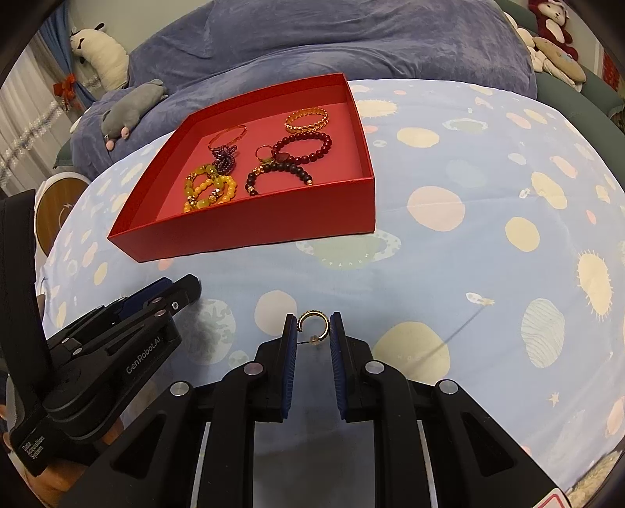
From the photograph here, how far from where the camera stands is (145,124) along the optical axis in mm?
748

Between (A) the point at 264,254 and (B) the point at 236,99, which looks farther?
(B) the point at 236,99

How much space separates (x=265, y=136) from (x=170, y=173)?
0.446ft

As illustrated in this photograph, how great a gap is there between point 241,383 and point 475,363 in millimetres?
125

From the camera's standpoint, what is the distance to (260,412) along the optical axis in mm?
65

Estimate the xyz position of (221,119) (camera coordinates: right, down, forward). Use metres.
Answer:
(-0.141, -0.220, 0.304)

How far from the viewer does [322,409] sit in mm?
118

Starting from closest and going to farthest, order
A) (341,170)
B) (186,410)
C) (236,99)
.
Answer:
(186,410) < (341,170) < (236,99)

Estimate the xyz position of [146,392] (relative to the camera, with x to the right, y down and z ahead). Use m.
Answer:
(-0.134, 0.103, 0.139)

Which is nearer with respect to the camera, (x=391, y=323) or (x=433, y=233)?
(x=391, y=323)

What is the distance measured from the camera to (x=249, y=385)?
2.73 inches

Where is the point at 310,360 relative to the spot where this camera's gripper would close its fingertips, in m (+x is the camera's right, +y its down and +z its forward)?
(-0.003, 0.020, 0.005)

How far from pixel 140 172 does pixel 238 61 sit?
97.2cm

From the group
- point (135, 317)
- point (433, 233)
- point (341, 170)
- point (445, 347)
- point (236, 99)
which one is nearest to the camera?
point (135, 317)

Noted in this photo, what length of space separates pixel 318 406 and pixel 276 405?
67mm

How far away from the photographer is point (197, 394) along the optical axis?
6.8cm

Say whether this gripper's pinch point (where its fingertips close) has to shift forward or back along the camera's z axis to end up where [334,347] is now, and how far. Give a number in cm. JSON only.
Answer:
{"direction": "back", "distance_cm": 3.0}

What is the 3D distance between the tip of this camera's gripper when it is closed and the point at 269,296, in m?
0.047

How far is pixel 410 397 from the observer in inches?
2.44

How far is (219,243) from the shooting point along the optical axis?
18.1cm

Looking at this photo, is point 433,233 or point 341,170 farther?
point 341,170

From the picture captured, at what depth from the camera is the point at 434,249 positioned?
0.152 m

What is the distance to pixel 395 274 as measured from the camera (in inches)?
5.90

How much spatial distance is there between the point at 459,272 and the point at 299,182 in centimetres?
15.4

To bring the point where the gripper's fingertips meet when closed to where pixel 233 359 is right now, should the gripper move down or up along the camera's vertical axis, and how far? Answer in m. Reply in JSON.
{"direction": "down", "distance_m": 0.026}

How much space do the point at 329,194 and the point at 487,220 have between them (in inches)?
5.08

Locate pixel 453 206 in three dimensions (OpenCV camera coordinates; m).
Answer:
(0.111, -0.045, 0.166)
